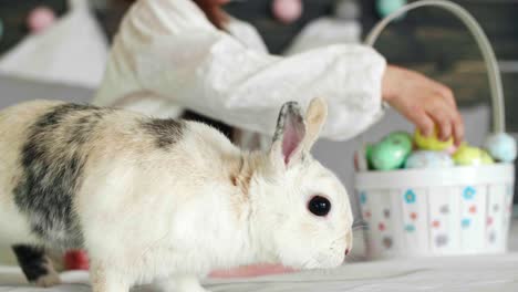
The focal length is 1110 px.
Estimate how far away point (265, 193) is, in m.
0.93
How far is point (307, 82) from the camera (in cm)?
120.1
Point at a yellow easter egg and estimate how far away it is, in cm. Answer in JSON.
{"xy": [472, 156], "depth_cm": 126.1}
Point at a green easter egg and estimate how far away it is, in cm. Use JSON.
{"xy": [391, 152], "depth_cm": 126.3}
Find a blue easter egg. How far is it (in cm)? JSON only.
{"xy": [428, 159], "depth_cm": 124.3}
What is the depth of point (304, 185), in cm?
93.0
